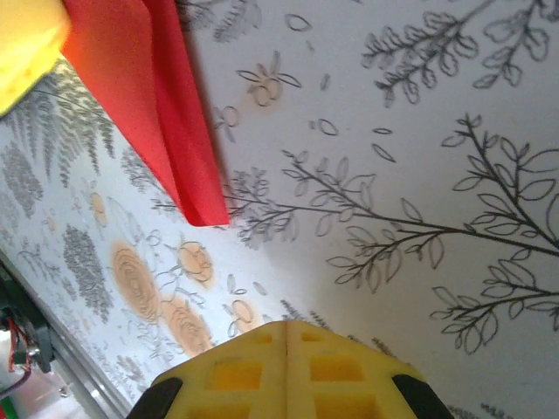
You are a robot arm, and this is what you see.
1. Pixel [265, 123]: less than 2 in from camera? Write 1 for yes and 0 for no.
0
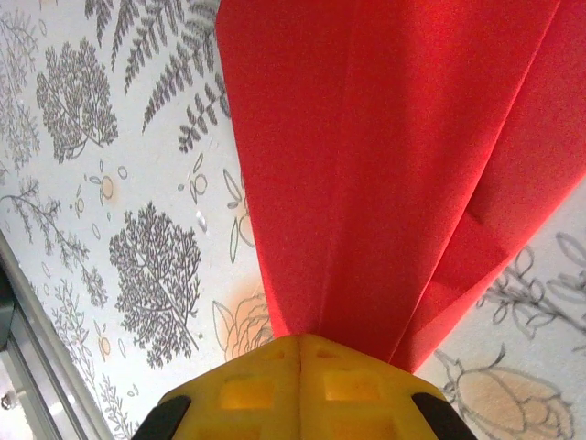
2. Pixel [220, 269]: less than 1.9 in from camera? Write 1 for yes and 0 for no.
0
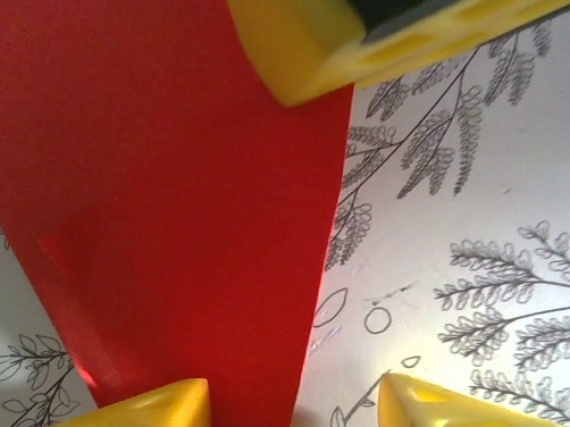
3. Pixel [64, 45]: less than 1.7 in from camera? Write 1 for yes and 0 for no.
0
